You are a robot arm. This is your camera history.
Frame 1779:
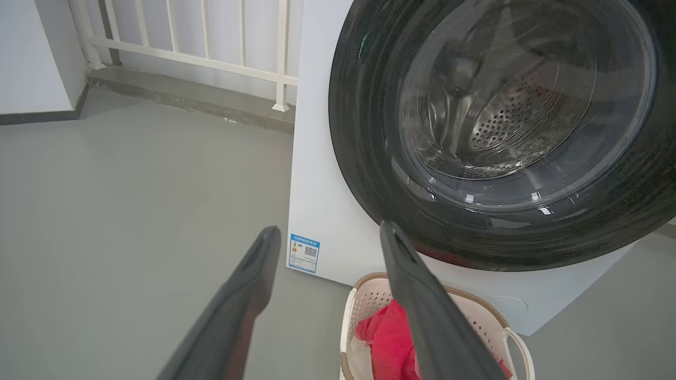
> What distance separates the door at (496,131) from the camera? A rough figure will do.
Around 37 centimetres.
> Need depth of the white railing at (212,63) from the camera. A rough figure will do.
Around 111 centimetres.
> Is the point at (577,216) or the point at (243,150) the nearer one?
The point at (577,216).
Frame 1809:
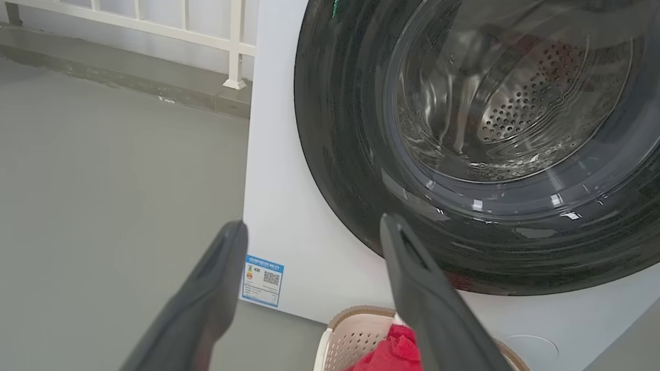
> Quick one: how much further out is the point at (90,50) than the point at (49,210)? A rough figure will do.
Around 51 centimetres.
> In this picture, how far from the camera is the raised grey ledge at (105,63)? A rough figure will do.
Around 115 centimetres.
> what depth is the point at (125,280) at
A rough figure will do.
Around 60 centimetres.
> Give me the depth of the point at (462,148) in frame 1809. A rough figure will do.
Around 41 centimetres.
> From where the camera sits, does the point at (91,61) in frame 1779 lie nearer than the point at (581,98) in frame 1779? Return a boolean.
False
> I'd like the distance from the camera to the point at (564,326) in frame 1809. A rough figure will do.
Around 49 centimetres.
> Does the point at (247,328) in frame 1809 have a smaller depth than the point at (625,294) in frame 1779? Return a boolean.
True
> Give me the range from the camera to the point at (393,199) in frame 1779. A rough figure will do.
Around 40 centimetres.
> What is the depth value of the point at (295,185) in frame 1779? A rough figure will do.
Around 45 centimetres.
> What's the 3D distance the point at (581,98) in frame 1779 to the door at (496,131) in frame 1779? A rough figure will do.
Around 10 centimetres.
